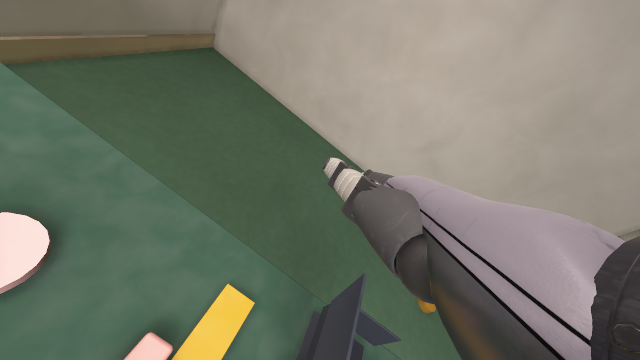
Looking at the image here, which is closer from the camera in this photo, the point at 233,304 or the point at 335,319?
the point at 335,319

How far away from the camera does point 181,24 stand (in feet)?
5.681

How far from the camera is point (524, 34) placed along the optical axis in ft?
4.616

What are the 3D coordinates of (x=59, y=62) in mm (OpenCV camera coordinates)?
(-1409, -636, 1218)

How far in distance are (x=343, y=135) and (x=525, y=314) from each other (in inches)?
86.25

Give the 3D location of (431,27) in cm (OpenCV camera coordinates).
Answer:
(76.2, -104.2, 153.9)

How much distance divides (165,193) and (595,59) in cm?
228.7

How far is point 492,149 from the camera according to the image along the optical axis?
1804 millimetres

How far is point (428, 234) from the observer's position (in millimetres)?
68

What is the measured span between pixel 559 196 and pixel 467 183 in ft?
2.146

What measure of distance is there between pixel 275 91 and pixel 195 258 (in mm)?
2092

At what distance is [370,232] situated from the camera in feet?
0.295

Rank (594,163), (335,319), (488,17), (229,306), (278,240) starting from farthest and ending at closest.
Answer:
(594,163)
(488,17)
(278,240)
(229,306)
(335,319)

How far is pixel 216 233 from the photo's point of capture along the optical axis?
14.71 inches

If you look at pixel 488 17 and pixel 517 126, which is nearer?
pixel 488 17

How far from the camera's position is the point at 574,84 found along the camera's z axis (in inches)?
57.05

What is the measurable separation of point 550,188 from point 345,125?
5.717ft

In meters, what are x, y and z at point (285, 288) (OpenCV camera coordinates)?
(-0.058, 0.184, 0.381)

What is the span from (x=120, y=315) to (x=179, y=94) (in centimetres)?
166.6

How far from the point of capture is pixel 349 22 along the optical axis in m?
1.681

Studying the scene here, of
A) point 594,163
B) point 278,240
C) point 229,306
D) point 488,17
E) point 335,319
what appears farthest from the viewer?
point 594,163

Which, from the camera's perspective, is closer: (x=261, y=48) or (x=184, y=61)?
(x=184, y=61)

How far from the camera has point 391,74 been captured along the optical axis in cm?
176.7
